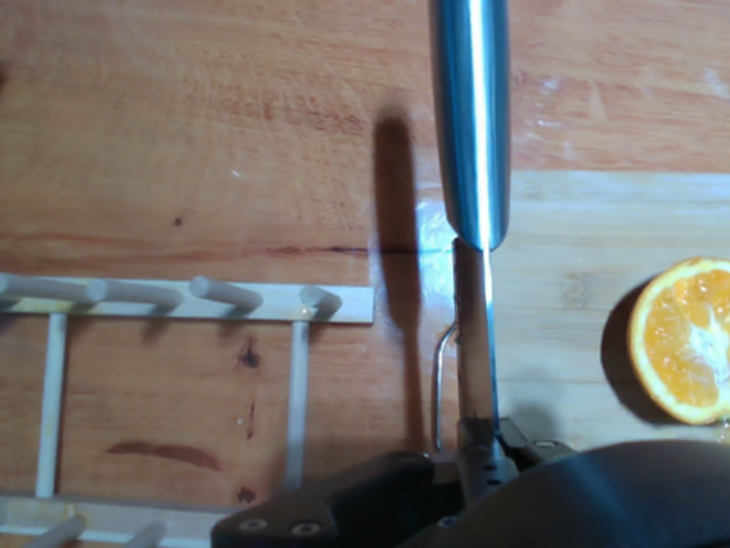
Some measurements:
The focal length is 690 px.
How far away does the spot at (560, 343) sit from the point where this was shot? Around 35.6 centimeters.
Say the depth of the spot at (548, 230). Around 36.3 centimeters.
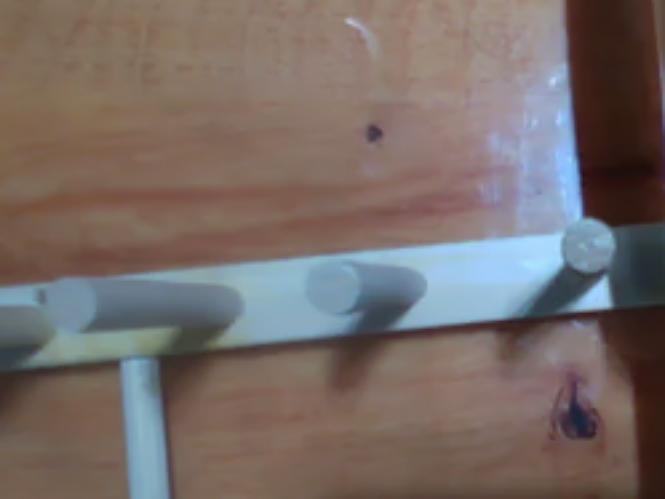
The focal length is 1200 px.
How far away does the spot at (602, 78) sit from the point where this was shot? Around 29.6 centimeters.
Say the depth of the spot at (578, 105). Around 29.6 centimeters.
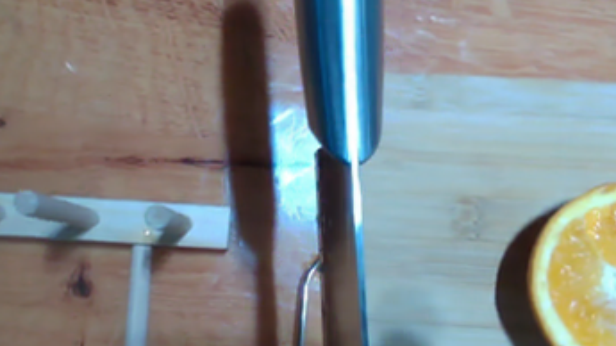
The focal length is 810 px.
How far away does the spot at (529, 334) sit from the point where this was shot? Around 36.2 centimeters.
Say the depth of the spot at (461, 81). Around 37.5 centimeters.
